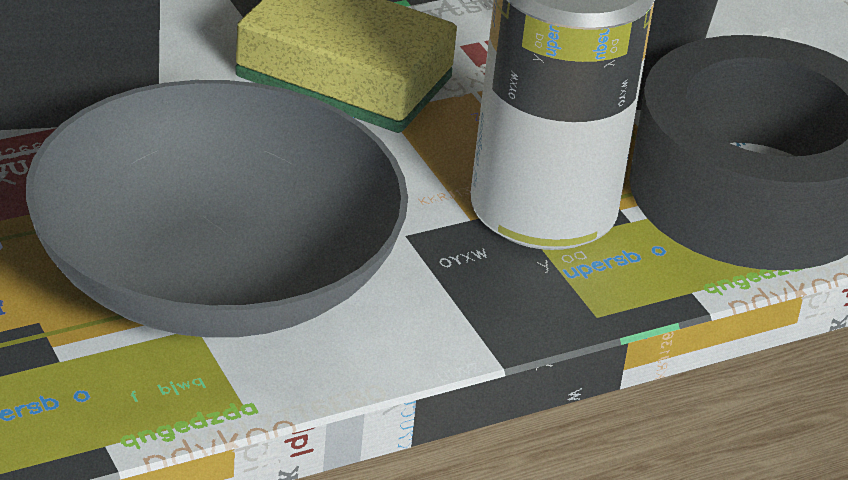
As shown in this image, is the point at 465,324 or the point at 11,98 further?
the point at 11,98

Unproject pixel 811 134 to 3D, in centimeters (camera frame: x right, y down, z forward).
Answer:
(17.9, -4.9, 106.7)

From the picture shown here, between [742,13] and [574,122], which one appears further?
[742,13]

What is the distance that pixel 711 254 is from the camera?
101.2 centimetres

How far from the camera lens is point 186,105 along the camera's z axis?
101.2 cm

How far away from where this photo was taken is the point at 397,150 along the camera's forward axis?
1057 mm

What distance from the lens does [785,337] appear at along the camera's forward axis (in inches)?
39.87

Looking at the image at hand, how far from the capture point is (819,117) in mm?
1059

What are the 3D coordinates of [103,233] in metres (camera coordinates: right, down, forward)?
(-0.135, -0.003, 0.978)

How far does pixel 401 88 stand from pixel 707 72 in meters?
0.139

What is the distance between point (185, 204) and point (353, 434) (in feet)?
0.475

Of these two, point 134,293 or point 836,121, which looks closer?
point 134,293

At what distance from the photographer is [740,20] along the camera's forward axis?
1168 millimetres

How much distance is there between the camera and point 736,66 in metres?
1.055

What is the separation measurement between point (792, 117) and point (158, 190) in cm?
29.5

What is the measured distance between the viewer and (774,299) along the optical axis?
99.5 cm

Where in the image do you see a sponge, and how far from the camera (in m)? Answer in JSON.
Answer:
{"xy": [349, 55], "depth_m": 1.059}

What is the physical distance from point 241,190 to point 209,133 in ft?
0.096
